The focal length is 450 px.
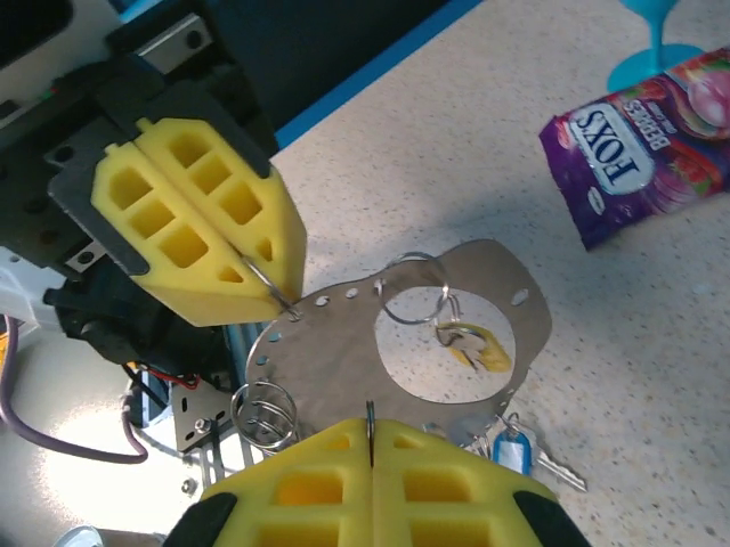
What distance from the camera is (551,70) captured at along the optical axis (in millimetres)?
445

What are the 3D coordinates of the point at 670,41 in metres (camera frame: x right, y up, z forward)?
(0.269, 0.210, 0.392)

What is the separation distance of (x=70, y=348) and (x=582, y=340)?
625 mm

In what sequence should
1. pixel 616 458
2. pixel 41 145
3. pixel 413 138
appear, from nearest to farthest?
pixel 41 145, pixel 616 458, pixel 413 138

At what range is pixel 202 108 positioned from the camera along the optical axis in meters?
0.134

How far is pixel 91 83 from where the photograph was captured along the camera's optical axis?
13.3 cm

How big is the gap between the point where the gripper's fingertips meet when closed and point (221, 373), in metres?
0.358

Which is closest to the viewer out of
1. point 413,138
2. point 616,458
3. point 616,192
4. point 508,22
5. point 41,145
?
point 41,145

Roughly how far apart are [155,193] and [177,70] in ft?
0.202

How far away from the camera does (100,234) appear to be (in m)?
0.120

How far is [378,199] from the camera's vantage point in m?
0.461

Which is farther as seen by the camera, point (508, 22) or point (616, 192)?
point (508, 22)

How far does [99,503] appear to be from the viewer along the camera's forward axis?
420mm

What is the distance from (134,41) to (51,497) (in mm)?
499

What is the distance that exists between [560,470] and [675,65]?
1.031ft

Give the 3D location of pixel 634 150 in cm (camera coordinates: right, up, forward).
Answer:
(19.1, 9.1, 31.6)

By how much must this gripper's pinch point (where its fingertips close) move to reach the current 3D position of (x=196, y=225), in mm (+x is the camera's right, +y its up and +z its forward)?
(-49, 49, 32)

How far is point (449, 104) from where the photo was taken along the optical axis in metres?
0.491

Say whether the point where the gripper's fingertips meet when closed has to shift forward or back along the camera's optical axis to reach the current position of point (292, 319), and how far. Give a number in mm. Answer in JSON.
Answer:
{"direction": "forward", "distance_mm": 42}

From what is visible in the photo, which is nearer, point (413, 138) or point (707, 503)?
point (707, 503)

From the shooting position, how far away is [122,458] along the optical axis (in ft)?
1.055

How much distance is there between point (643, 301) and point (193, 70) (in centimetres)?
28.9

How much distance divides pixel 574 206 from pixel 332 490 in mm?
331

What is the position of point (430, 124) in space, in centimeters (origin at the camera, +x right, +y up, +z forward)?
(7.0, 16.8, 48.7)

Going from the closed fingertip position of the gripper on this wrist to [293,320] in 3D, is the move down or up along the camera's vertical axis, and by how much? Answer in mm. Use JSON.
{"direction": "up", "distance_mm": 22}

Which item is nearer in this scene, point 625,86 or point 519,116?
point 625,86

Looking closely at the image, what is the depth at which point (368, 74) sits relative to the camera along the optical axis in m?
0.620
